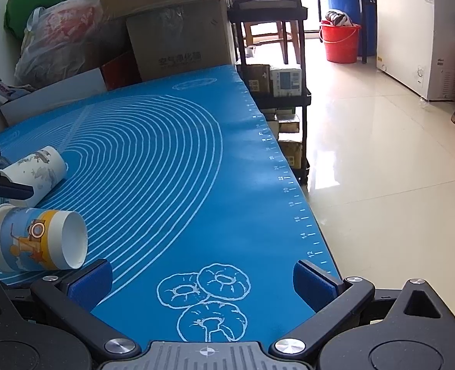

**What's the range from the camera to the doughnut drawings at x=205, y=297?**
0.201 m

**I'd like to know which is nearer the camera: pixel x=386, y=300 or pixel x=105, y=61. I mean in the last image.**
Pixel x=386, y=300

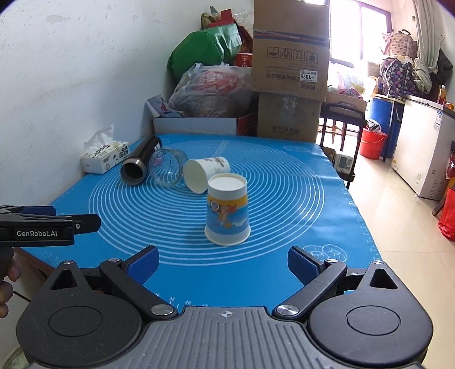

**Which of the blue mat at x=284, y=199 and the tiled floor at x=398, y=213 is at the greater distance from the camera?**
The tiled floor

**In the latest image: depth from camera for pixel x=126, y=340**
0.041 m

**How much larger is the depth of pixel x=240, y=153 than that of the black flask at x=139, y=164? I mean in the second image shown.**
0.191 m

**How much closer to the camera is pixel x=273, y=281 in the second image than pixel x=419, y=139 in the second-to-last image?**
0.878 m

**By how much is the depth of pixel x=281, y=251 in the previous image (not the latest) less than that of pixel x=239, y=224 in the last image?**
0.069 m

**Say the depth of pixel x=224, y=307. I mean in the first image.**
0.192 m

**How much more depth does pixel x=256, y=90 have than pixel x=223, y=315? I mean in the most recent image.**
0.614 m

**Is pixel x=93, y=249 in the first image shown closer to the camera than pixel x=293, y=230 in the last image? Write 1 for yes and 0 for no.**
1

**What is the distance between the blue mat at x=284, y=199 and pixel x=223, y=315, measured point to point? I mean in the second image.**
0.376 m

